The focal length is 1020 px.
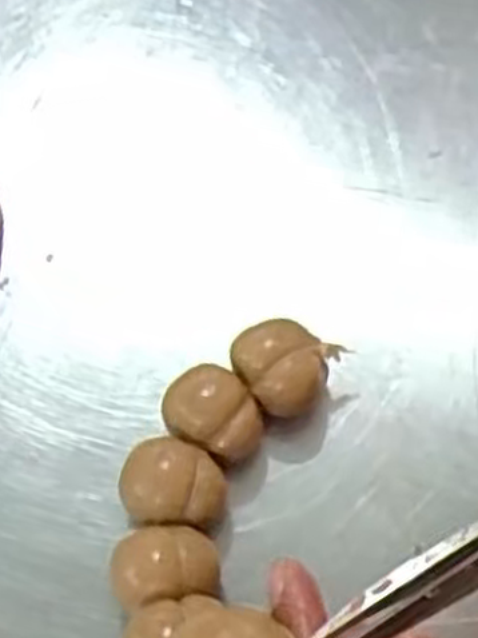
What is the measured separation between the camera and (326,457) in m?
0.394

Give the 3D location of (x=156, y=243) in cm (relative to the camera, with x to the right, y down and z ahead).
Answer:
(-3.5, -3.2, 42.9)

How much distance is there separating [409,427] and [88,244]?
152 mm

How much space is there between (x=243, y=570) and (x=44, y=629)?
0.246ft

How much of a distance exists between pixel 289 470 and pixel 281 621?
0.117 m

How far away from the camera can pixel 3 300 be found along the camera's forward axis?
419 millimetres

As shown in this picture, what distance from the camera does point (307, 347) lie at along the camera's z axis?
380mm

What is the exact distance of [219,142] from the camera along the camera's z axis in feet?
1.468

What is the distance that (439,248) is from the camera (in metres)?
0.433

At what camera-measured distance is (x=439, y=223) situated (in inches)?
17.17

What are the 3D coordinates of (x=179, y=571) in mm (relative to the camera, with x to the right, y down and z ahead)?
(-20, 86, 350)

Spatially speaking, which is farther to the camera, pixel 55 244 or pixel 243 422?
pixel 55 244

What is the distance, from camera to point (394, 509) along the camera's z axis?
0.388 meters

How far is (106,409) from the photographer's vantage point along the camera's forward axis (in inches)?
15.89

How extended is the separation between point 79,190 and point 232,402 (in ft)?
0.407

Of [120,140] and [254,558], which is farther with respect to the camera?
[120,140]

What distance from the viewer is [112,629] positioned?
374mm

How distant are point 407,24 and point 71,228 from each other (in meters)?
0.182

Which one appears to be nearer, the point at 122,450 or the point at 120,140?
the point at 122,450

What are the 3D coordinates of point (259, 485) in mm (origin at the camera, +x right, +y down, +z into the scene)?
(8, 63, 391)

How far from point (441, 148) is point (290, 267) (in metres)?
0.087
